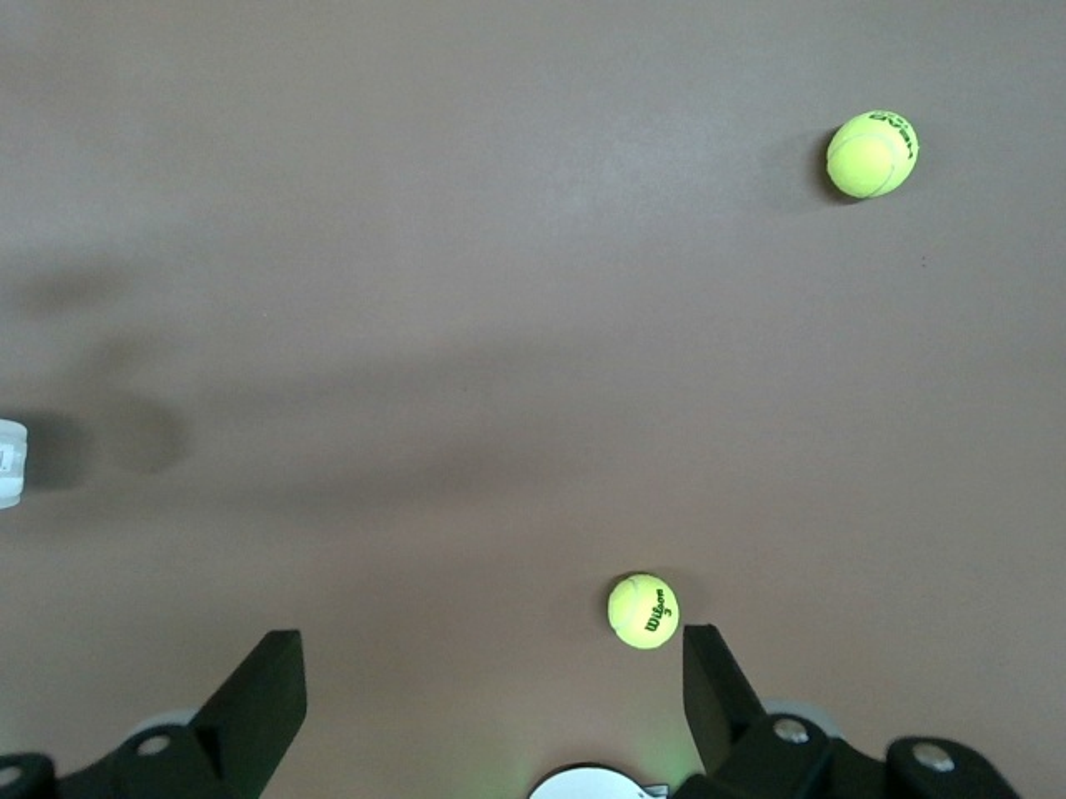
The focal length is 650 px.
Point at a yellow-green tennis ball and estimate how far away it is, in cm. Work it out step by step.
Location: (871, 153)
Endpoints: (844, 125), (901, 182)
Apparent size = √((901 - 844)² + (182 - 125)²) = 81 px
Real size ≈ 6.6 cm
Depth = focal length × real size / apparent size = 650 × 6.6 / 81 = 53.0 cm
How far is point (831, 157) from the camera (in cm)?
53.5
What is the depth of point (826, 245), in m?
0.579
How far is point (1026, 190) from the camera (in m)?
0.564
